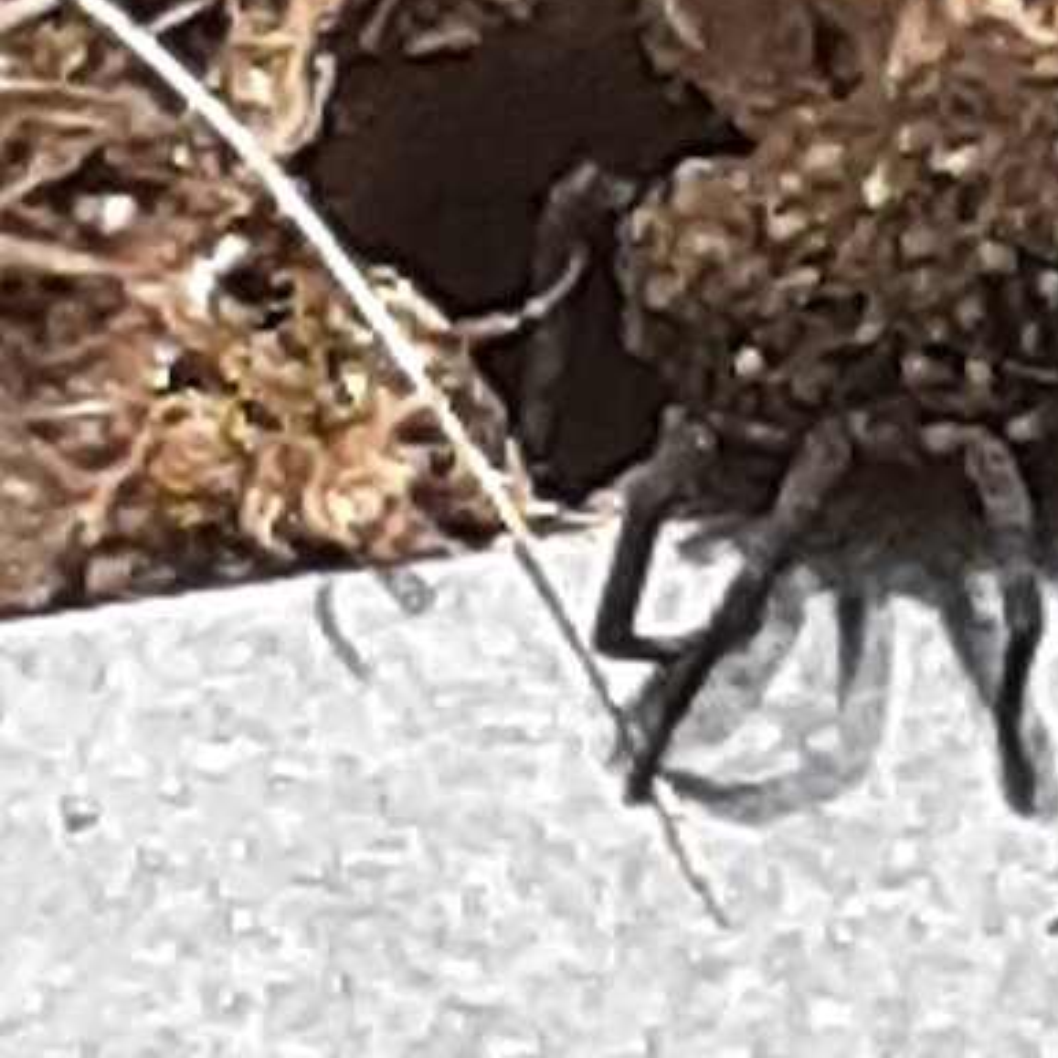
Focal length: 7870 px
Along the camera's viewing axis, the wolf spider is 23 cm out.
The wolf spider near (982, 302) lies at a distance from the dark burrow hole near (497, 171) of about 3 cm.
